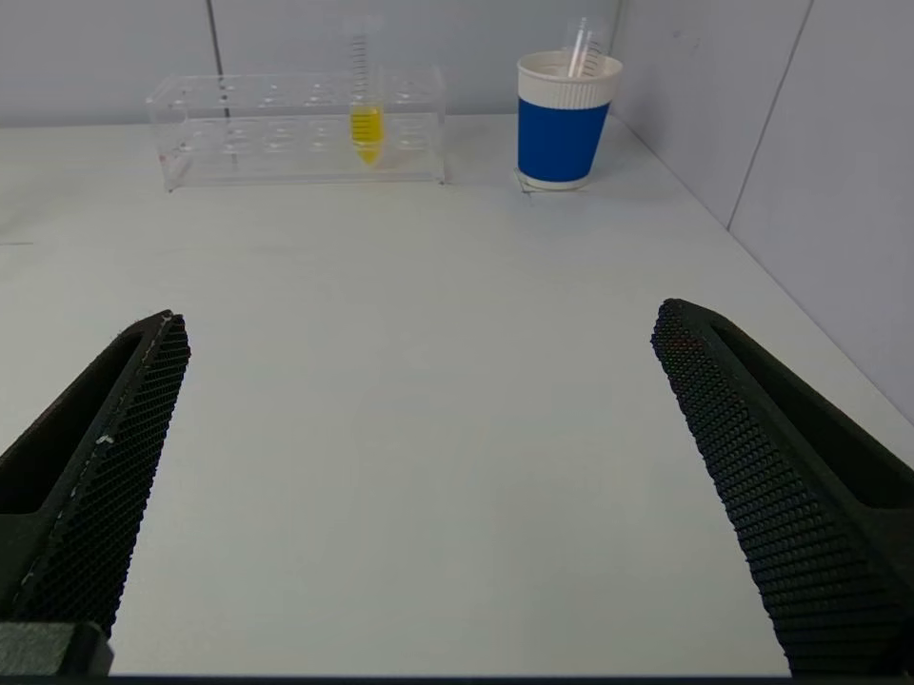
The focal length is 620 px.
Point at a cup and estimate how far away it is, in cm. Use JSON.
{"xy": [565, 103], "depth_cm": 45.1}
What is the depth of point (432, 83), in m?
0.650
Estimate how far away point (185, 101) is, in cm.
63.4
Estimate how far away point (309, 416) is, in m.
0.301
